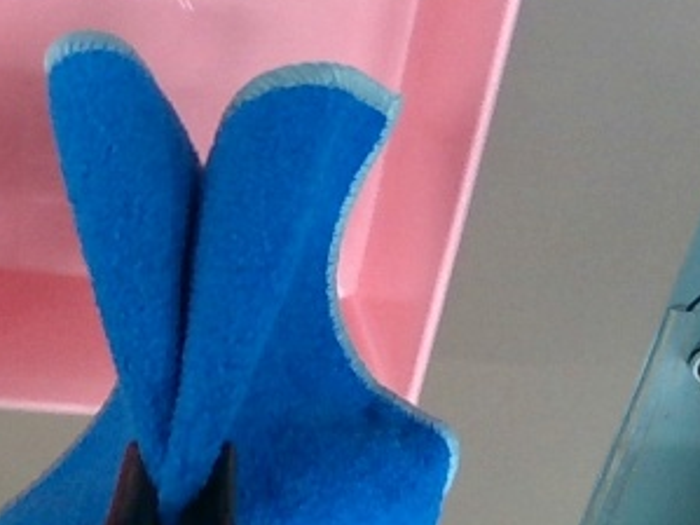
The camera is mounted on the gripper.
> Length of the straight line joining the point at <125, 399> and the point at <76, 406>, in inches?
9.8 in
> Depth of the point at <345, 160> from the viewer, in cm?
18.4 cm
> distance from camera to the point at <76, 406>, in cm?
39.3 cm
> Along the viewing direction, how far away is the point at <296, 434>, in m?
0.175 m
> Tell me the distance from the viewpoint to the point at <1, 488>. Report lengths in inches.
21.3 in
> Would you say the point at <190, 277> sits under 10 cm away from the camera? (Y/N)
N
